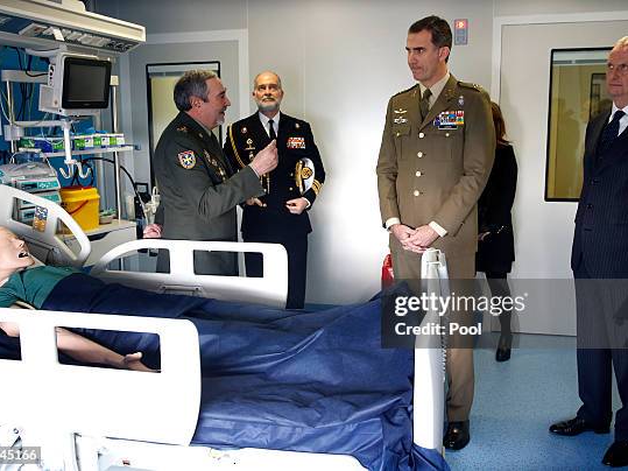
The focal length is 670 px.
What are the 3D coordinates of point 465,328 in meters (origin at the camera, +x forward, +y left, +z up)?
(2.69, -0.61, -0.38)

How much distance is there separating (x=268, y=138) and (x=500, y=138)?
4.09 ft

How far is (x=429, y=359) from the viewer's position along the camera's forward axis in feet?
5.49

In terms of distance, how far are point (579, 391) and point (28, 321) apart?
2.14m

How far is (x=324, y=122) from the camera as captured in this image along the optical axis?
443 centimetres

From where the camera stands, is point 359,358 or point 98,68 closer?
point 359,358

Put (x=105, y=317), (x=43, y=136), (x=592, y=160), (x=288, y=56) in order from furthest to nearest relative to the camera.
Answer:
(x=288, y=56) > (x=43, y=136) > (x=592, y=160) > (x=105, y=317)

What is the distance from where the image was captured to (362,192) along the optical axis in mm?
4432

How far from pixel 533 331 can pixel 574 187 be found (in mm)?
929

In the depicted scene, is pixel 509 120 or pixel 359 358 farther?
pixel 509 120

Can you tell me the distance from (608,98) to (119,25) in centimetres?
285

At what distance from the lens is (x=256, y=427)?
173cm

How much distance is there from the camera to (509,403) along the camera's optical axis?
3.06 meters

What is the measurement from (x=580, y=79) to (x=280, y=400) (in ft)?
9.84

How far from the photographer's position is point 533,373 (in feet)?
11.3

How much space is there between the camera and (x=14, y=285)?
2.35 metres

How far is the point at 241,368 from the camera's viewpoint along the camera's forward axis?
2.00 metres

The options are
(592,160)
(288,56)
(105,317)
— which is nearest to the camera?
(105,317)

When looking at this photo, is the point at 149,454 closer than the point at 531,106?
Yes

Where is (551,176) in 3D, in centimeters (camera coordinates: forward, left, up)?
(402, -144, 36)

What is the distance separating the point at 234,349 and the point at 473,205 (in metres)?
1.13

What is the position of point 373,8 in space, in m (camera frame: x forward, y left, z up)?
(4.20, -0.37, 1.43)

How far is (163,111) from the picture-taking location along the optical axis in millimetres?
4794
